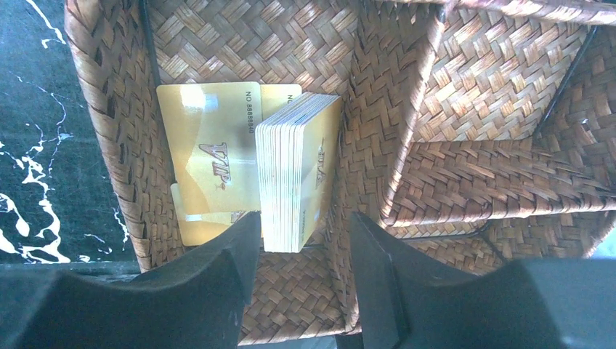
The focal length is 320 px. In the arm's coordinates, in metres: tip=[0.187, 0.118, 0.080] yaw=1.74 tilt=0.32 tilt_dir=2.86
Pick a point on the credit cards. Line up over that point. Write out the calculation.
Credit cards: pixel (294, 174)
Where the gripper would land: (287, 190)
Offset right in the picture ≈ 0.004 m
Offset up in the picture ≈ 0.010 m
Picture right, in the arm's axes = (cos(yaw), sin(yaw)) = (cos(1.74), sin(1.74)) = (-0.168, 0.986)
Picture up, in the arm's axes = (-sin(yaw), cos(yaw)) = (-0.986, -0.168)
Move = offset right × picture right + offset up × picture up = 0.004 × (-0.168, 0.986) + 0.010 × (-0.986, -0.168) = (-0.011, 0.002) m
Target = tip + move = (0.187, 0.118) + (-0.011, 0.002) = (0.176, 0.120) m
Length of the move = √((-0.011)² + 0.002²) = 0.011 m
Lined up already (within 0.02 m)? 0.011 < 0.02, so yes
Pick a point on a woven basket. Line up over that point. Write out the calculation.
Woven basket: pixel (465, 109)
Where the gripper would land: (287, 190)
Offset right in the picture ≈ 0.127 m
Offset up in the picture ≈ 0.020 m
Picture right, in the arm's axes = (cos(yaw), sin(yaw)) = (cos(1.74), sin(1.74)) = (-0.168, 0.986)
Picture up, in the arm's axes = (-sin(yaw), cos(yaw)) = (-0.986, -0.168)
Move = offset right × picture right + offset up × picture up = 0.127 × (-0.168, 0.986) + 0.020 × (-0.986, -0.168) = (-0.041, 0.122) m
Target = tip + move = (0.187, 0.118) + (-0.041, 0.122) = (0.146, 0.240) m
Length of the move = √((-0.041)² + 0.122²) = 0.129 m
Lined up already (within 0.02 m)? 0.129 ≥ 0.02, so no
